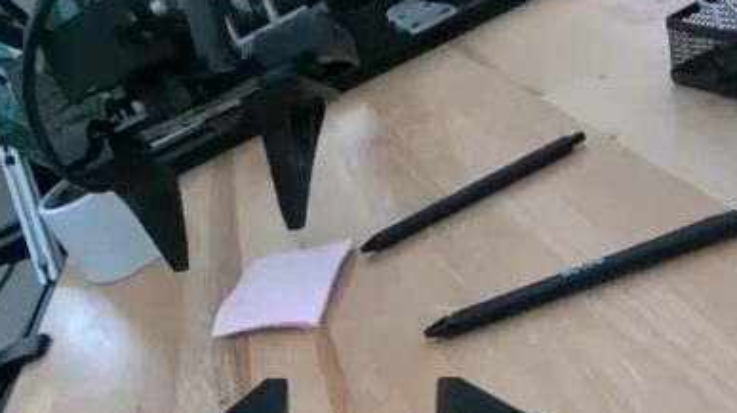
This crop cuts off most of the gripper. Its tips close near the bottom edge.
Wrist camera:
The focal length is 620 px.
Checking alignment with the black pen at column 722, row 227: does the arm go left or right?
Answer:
Right, no doubt.
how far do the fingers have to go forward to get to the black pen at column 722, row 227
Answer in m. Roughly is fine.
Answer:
Approx. 0.15m.
